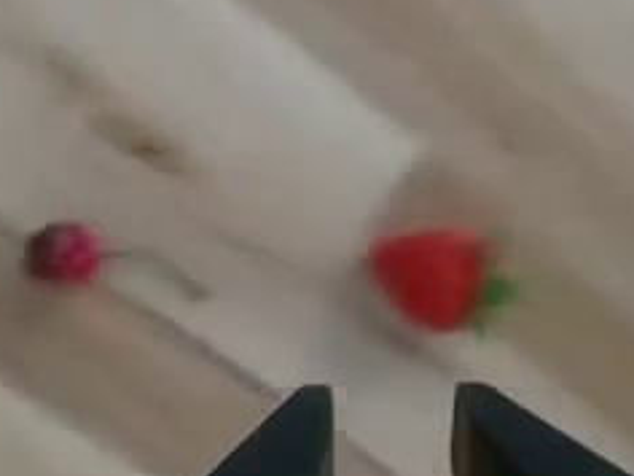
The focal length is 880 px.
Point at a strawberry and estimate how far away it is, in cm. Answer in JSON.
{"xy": [436, 281], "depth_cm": 25.9}
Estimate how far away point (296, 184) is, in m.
0.27
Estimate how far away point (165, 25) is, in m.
0.26
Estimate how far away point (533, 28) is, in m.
0.28
